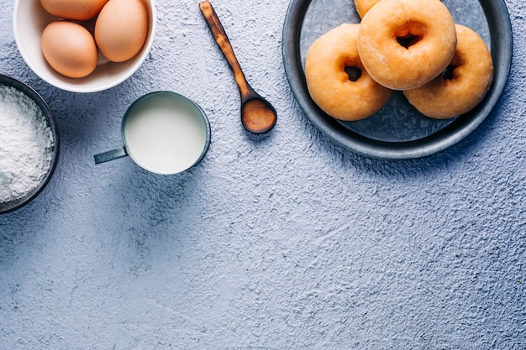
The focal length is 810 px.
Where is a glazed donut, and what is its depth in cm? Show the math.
Pixel: (342, 76)
Opposite edges: (322, 35), (362, 118)
Span in the image = √((362 - 322)² + (118 - 35)²) = 92 px
True span ≈ 8.2 cm
Depth = focal length × true span / span in the image = 810 × 8.2 / 92 = 72.2 cm
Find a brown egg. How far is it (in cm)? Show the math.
Pixel: (69, 49)
Opposite edges: (47, 25), (91, 72)
Span in the image = √((91 - 47)² + (72 - 25)²) = 64 px
True span ≈ 5.5 cm
Depth = focal length × true span / span in the image = 810 × 5.5 / 64 = 69.6 cm
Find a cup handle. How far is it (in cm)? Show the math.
Pixel: (110, 155)
Opposite edges: (95, 159), (127, 152)
Span in the image = √((127 - 95)² + (159 - 152)²) = 33 px
True span ≈ 2.9 cm
Depth = focal length × true span / span in the image = 810 × 2.9 / 33 = 71.2 cm
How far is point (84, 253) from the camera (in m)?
0.783
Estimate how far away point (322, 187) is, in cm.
77.3
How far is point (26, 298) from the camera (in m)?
0.783
